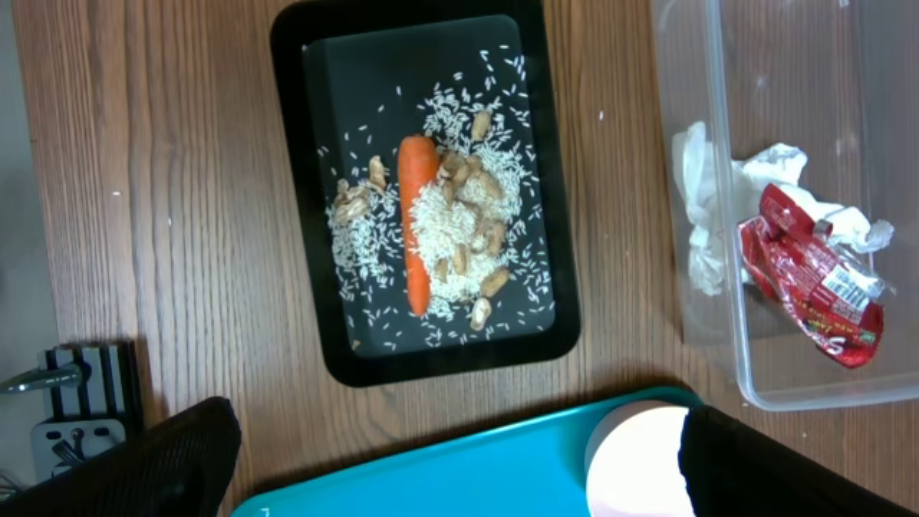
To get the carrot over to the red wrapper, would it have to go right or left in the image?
right
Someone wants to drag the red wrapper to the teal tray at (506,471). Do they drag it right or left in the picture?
left
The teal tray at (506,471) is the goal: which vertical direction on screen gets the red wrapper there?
down
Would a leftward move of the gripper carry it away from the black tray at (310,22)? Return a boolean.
false
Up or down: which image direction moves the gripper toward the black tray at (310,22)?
up
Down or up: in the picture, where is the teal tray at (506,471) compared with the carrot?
down
